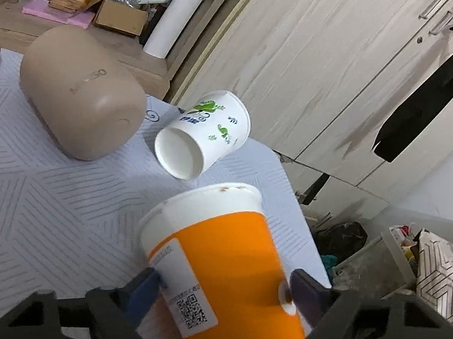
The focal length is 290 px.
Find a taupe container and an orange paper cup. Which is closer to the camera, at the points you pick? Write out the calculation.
Taupe container: at (82, 91), depth ≈ 16.2 cm
Orange paper cup: at (226, 261), depth ≈ 13.1 cm
Comparison: 13.1 < 16.2
Closer to the camera: orange paper cup
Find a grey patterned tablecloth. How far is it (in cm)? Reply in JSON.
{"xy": [5, 207], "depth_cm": 14.9}
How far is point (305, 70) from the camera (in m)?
0.57
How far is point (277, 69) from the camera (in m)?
0.56
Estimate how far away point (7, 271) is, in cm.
13.0
